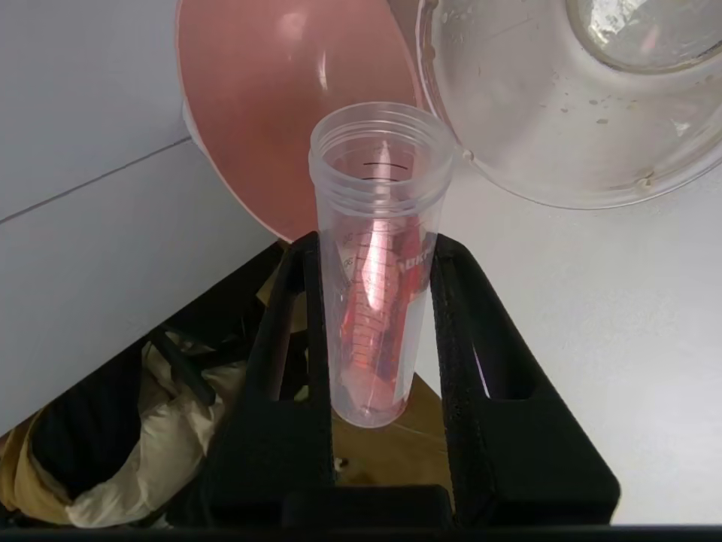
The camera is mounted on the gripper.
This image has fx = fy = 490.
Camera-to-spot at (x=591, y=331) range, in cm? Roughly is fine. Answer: Somewhere near 28 cm.
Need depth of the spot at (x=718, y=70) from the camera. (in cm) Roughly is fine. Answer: The depth is 18 cm.
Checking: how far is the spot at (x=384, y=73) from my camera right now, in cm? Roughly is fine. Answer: I'd say 26 cm.
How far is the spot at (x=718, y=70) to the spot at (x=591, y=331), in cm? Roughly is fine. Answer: Around 14 cm, point to point.
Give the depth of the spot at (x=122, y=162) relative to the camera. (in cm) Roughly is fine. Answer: I'd say 39 cm.
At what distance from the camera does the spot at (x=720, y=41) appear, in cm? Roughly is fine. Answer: It's 18 cm away.
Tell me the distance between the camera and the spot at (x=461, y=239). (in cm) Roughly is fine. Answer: That's 30 cm.
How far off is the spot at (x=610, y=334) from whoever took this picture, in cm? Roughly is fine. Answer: 27 cm or so.
